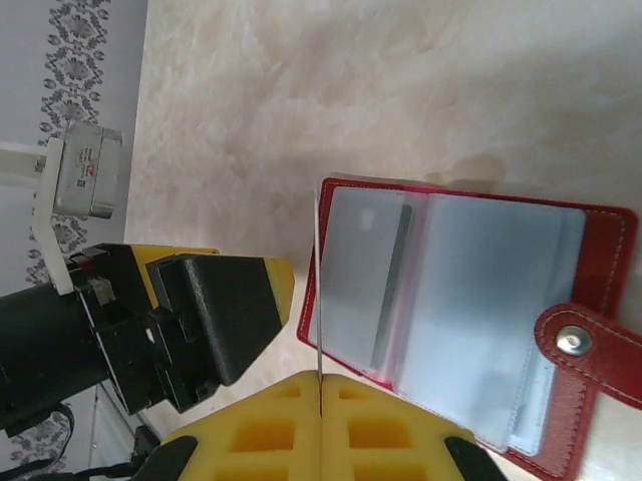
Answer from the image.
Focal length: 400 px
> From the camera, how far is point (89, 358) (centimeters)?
17.6
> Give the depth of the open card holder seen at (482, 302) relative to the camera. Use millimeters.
163
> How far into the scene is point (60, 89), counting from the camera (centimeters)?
54.8
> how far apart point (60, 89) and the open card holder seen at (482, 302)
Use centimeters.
62.8
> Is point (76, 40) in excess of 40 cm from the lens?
Yes.
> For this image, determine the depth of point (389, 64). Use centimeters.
21.9
